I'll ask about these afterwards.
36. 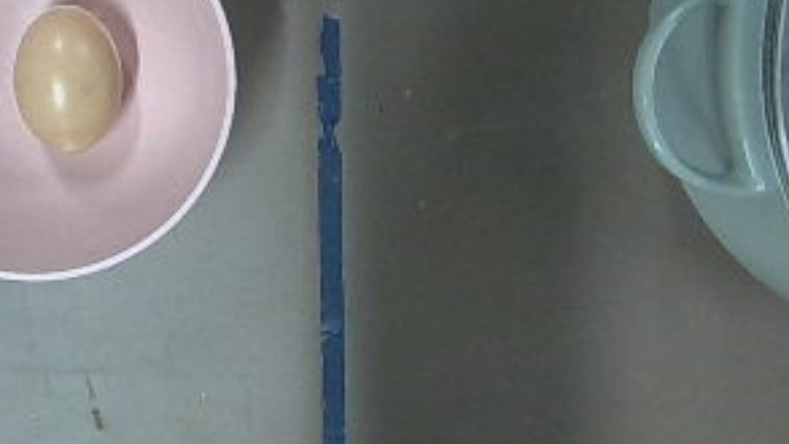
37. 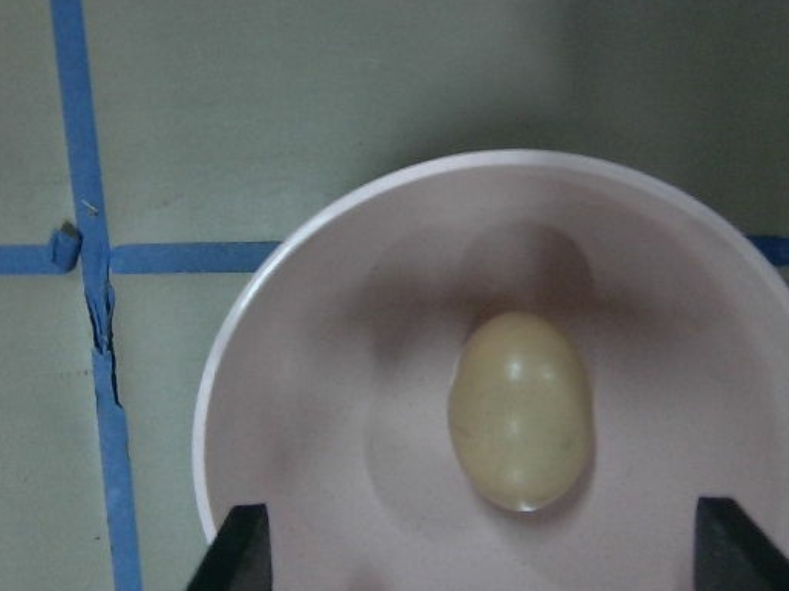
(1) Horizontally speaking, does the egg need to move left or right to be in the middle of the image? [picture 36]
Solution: right
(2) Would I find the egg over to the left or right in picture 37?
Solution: right
